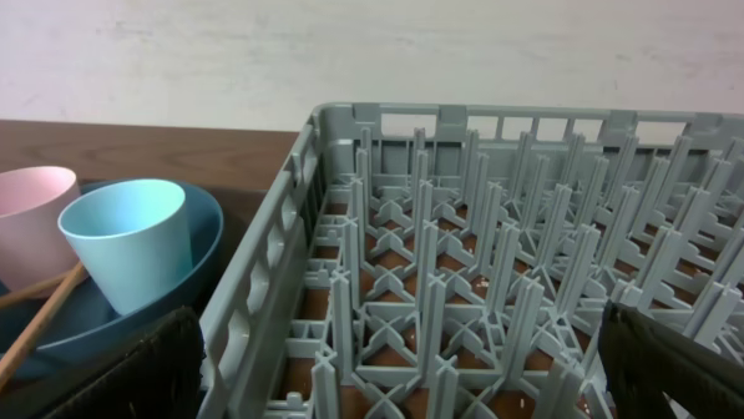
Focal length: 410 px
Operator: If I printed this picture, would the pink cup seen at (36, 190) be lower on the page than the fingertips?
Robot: no
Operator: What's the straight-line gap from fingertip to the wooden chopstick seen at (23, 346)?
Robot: 0.236 metres
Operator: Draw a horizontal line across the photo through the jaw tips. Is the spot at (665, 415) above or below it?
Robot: below
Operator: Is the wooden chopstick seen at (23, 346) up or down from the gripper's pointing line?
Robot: down
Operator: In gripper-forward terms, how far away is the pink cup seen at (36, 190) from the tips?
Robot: 0.208 metres
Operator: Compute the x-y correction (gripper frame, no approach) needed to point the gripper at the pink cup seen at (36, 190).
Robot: left by 0.275 metres; down by 0.055 metres
